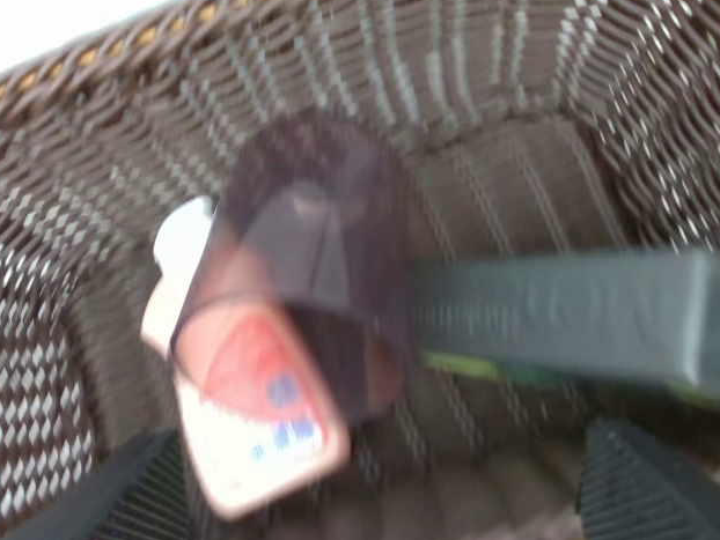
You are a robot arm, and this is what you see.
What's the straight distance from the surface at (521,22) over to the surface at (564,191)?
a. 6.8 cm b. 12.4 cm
a.
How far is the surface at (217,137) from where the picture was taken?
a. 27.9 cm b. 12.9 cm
a.
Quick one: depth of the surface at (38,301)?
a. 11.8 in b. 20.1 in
a.
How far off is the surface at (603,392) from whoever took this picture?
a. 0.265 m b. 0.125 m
a.
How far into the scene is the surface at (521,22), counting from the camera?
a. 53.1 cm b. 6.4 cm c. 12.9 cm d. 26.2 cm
d.
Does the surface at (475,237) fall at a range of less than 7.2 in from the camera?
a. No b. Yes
a.
